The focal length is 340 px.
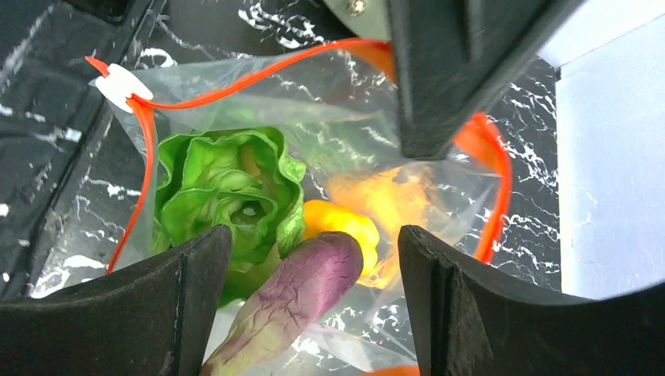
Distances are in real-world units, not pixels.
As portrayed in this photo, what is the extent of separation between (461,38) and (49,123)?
331 millimetres

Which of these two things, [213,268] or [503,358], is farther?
[213,268]

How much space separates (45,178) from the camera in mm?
274

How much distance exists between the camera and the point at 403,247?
0.457 feet

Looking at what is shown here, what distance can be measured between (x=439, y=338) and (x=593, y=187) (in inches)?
27.09

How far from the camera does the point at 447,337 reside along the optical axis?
9.2 cm

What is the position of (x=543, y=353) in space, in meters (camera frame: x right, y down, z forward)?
(0.035, 0.027, 0.057)

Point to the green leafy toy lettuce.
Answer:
(227, 188)

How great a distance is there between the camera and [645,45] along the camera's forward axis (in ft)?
2.030

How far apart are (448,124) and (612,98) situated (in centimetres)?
73.6

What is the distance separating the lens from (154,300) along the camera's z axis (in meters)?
0.082

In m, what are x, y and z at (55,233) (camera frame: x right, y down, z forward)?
(-0.222, 0.034, 0.269)

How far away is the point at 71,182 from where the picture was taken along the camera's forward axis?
0.281 m

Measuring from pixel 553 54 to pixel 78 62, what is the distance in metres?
0.848

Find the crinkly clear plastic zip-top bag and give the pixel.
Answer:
(353,141)

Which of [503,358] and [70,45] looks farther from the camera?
[70,45]

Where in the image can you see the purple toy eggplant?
(302, 290)

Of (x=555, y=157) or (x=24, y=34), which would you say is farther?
(x=555, y=157)

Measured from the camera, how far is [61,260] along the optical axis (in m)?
0.266

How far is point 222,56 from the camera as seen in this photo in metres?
0.368
